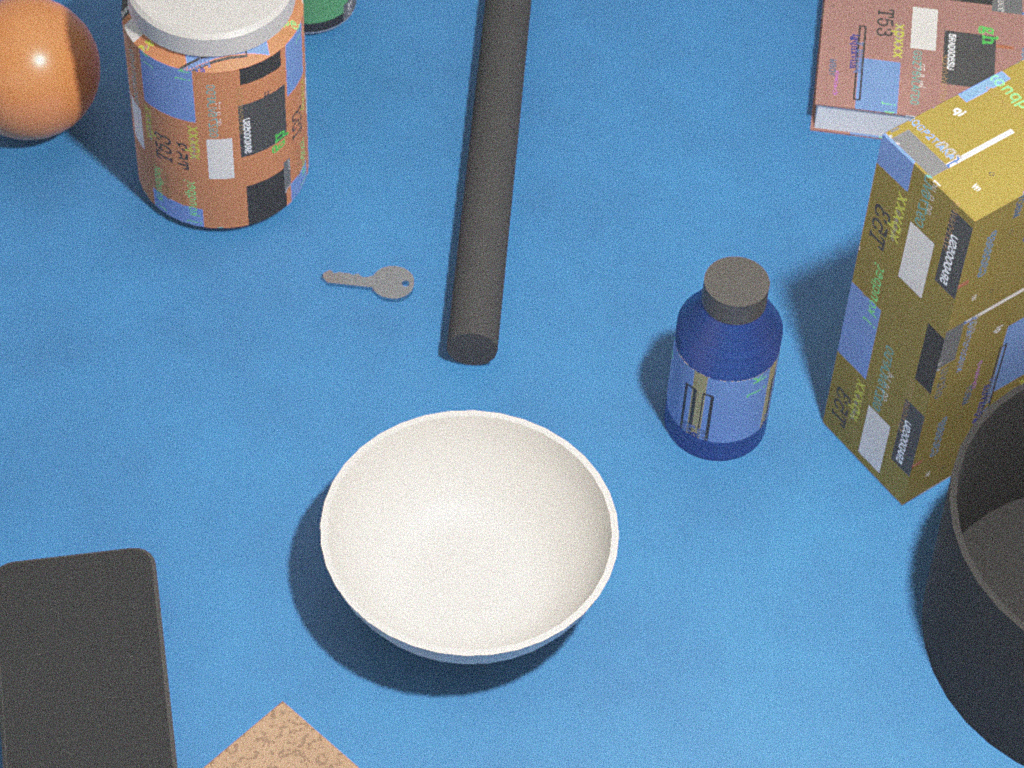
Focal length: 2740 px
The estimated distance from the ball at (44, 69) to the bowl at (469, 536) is 0.33 m.
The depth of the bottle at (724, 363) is 1.25 m.
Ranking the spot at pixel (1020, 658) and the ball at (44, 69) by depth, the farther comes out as the ball at (44, 69).
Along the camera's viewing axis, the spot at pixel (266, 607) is 1.25 m out.
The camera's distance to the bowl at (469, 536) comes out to 1.28 m.
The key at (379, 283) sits 1.37 m from the camera.
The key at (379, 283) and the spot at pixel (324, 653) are 0.22 m apart.
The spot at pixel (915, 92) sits 1.44 m from the camera.
